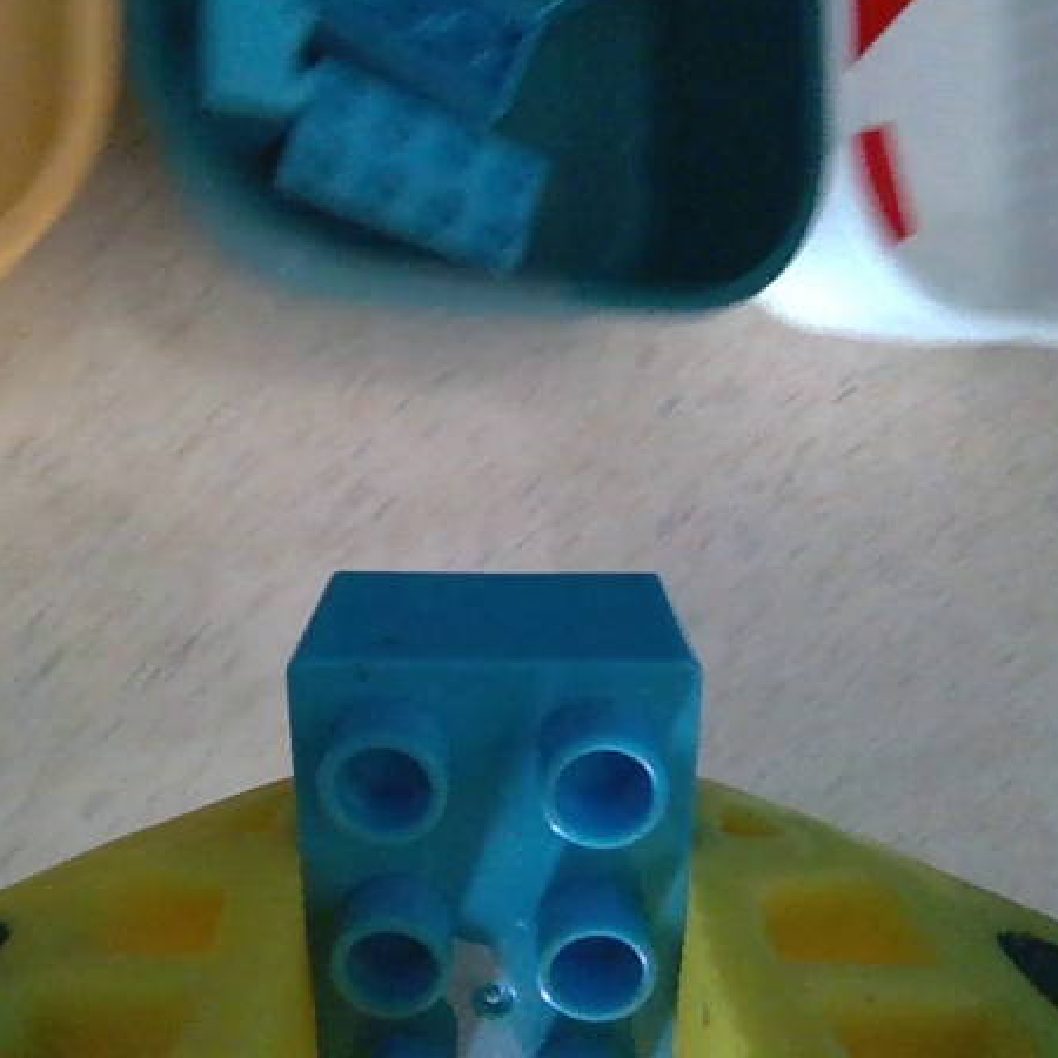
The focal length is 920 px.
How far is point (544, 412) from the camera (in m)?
0.27
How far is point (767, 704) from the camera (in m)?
0.30
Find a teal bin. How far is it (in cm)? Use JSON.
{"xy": [668, 99], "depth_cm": 27.0}
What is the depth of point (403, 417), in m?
0.25
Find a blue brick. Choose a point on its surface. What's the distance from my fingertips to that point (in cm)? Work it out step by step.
Where the fingertips would meet: pixel (496, 828), depth ≈ 9.3 cm
Blue brick: pixel (497, 727), depth ≈ 6.6 cm
Forward = object depth − fingertip depth = 6.6 − 9.3 = -2.7 cm
Right of the fingertips ≈ 0.0 cm
Down from the fingertips ≈ -1.7 cm
Distance = √(forward² + right² + down²) = √((-2.7)² + 0.0² + (-1.7)²) = 3.2 cm
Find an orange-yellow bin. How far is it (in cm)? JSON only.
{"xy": [1, 22], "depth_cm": 20.4}
